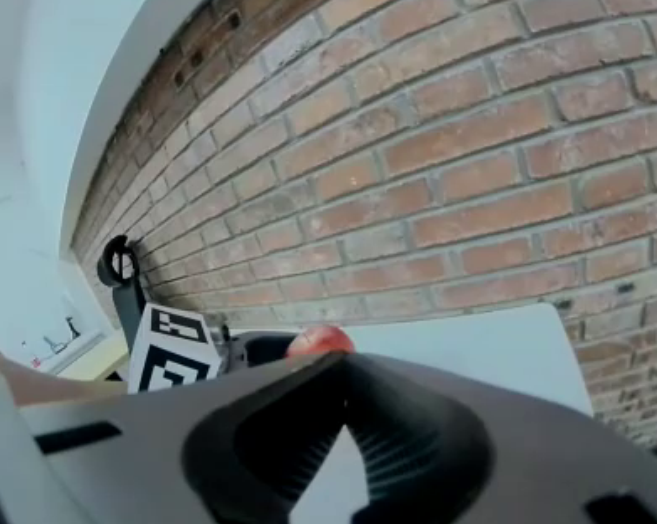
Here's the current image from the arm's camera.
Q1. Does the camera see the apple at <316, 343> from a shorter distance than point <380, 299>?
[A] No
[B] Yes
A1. B

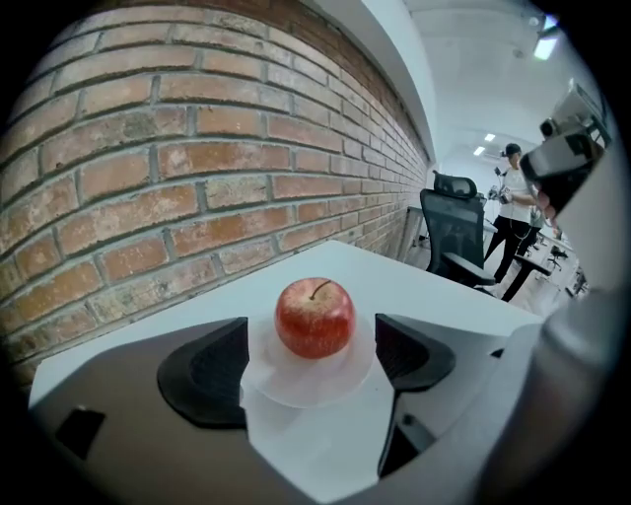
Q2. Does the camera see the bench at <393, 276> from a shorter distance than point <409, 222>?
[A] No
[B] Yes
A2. B

